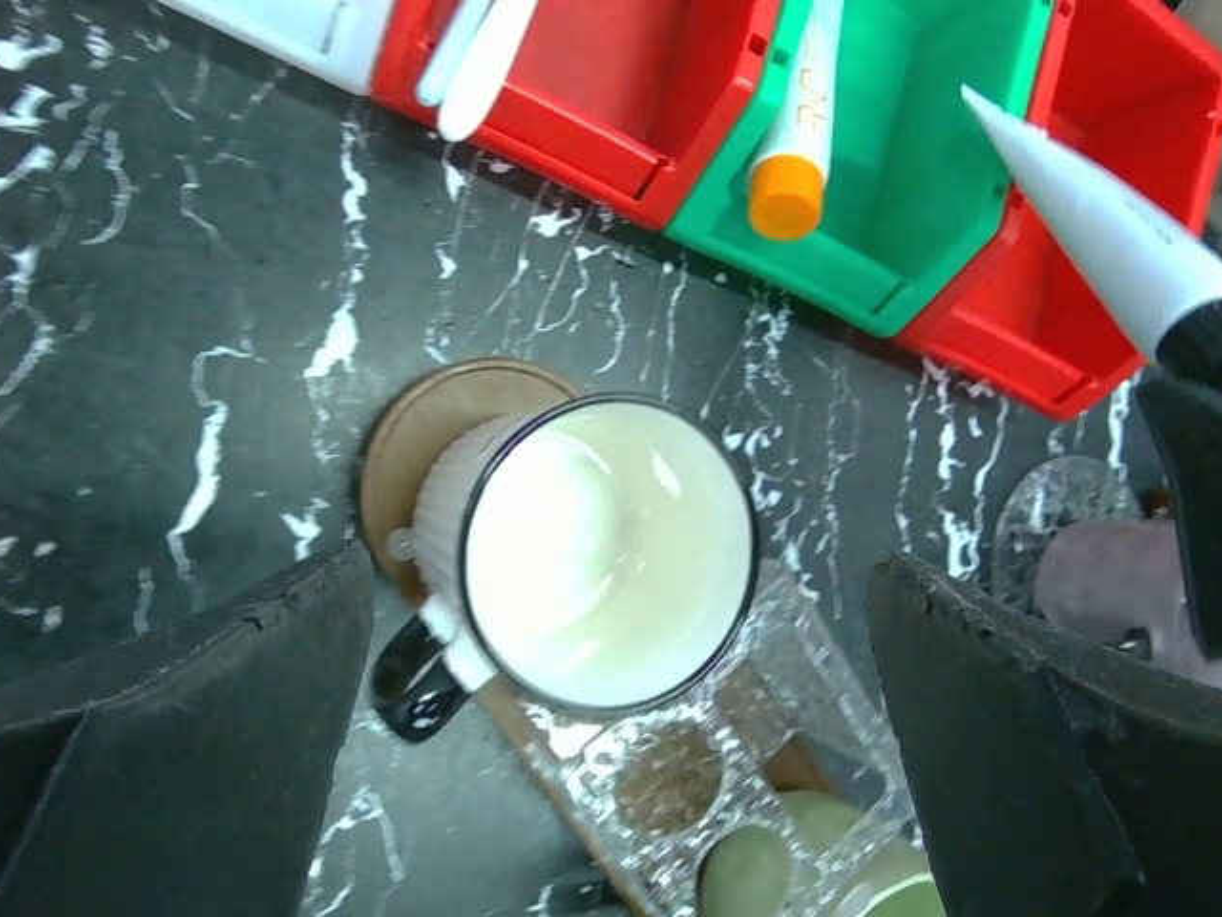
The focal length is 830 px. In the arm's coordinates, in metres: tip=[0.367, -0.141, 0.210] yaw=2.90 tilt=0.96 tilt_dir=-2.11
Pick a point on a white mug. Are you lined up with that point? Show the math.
White mug: pixel (587, 520)
Where the gripper would land, going straight down: (433, 522)
Offset right in the picture ≈ 0.051 m
Offset up in the picture ≈ 0.000 m
Picture right, in the arm's axes = (cos(yaw), sin(yaw)) = (cos(2.90), sin(2.90)) = (-0.971, 0.239)
Picture up, in the arm's axes = (-sin(yaw), cos(yaw)) = (-0.239, -0.971)
Move = offset right × picture right + offset up × picture up = 0.051 × (-0.971, 0.239) + 0.000 × (-0.239, -0.971) = (-0.050, 0.012) m
Goal = tip + move = (0.367, -0.141) + (-0.050, 0.012) = (0.317, -0.129) m
Length of the move = √((-0.050)² + 0.012²) = 0.051 m
Lined up (within 0.02 m)? 0.051 ≥ 0.02, so no
